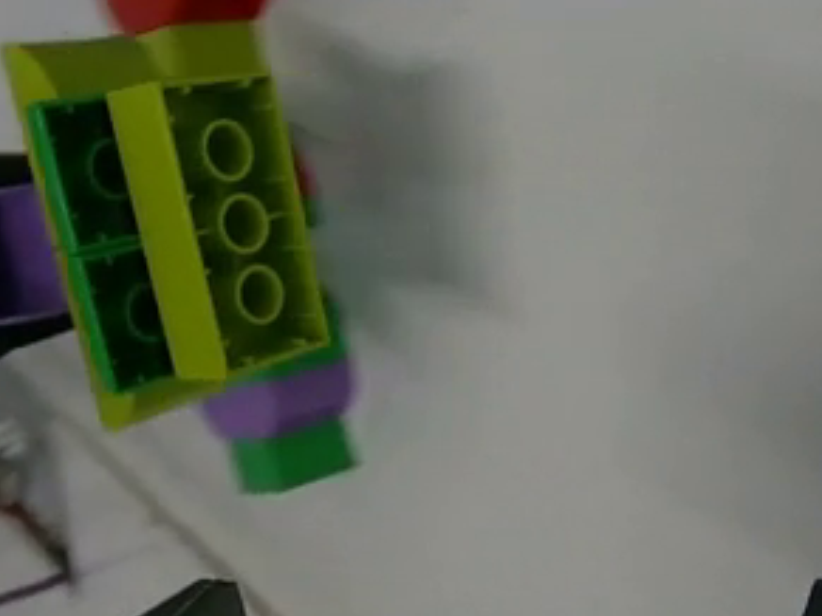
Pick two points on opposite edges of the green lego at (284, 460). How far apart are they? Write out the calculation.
True span ~ 4.1 cm
Opposite edges: (235, 472), (348, 446)
Span in the image = sqrt((348 - 235)**2 + (472 - 446)**2) = 116 px
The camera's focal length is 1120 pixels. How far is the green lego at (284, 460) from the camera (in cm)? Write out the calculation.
Distance = focal length * true span / span in the image = 1120 * 4.1 / 116 = 39.6 cm
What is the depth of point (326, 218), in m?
0.359
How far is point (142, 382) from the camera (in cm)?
24.7
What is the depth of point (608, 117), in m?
0.255
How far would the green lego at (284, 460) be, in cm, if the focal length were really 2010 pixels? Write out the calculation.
Distance = focal length * true span / span in the image = 2010 * 4.1 / 116 = 71.0 cm
